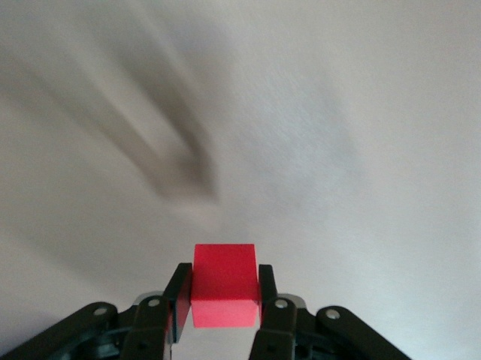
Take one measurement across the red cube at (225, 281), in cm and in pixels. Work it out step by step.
Actual size ≈ 4.4 cm
Opposite edges: (225, 244), (225, 327)
Size in pixels = 327 − 244 = 83 px
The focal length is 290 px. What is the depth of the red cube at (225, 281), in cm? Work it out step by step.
Depth = focal length × actual size / size in pixels = 290 × 4.4 / 83 = 15.4 cm
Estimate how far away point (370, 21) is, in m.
0.157
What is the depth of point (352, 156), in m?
0.208
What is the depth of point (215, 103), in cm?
17.4
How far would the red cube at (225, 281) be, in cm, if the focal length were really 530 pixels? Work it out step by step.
Depth = focal length × actual size / size in pixels = 530 × 4.4 / 83 = 28.1 cm
